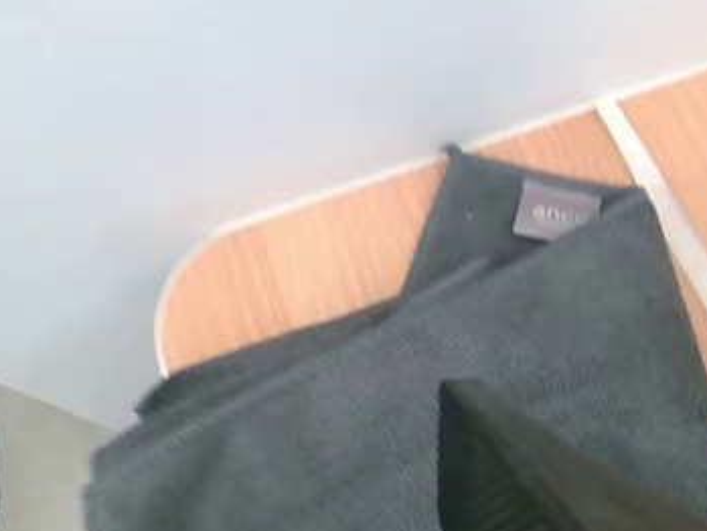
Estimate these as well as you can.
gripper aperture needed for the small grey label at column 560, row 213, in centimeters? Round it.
Approx. 3 cm.

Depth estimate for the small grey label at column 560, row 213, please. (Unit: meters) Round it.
Approx. 0.36 m.

